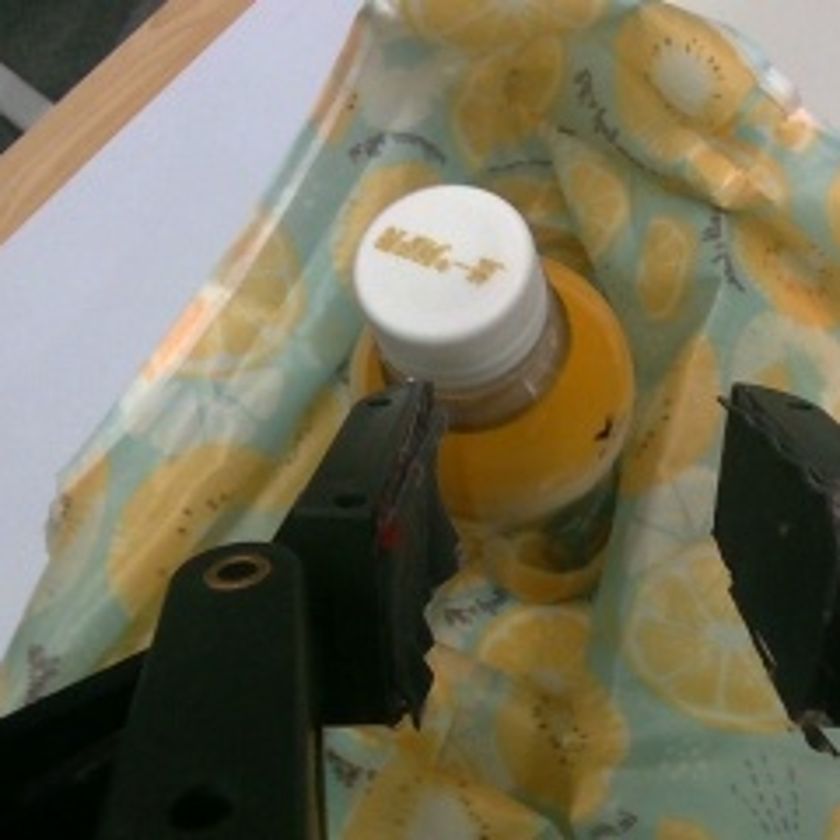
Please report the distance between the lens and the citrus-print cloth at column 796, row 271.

22.1 centimeters.

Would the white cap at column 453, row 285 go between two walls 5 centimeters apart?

Yes.

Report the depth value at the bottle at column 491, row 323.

11.6 centimeters.

